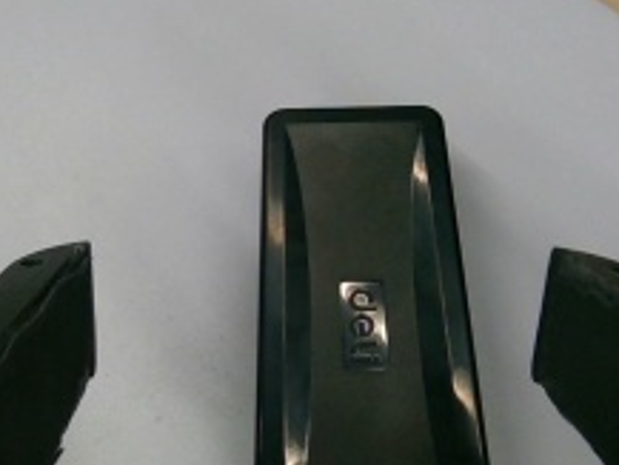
<question>How far back from the point at <280, 249> is the point at <335, 104> along the optical axis? Answer in a sentence.</question>
<answer>The camera's distance to the point at <335, 104> is greater than its distance to the point at <280, 249> by 2.1 inches.</answer>
<question>How far is the point at <106, 58> from where the picture was taken? Answer in a sentence.</question>
<answer>The camera depth at the point at <106, 58> is 8.7 inches.</answer>
<question>Which one is deeper in the image, the point at <32, 41> or the point at <377, 166>? Answer in a sentence.</question>
<answer>Measured from the camera, the farther of the point at <377, 166> and the point at <32, 41> is the point at <32, 41>.</answer>
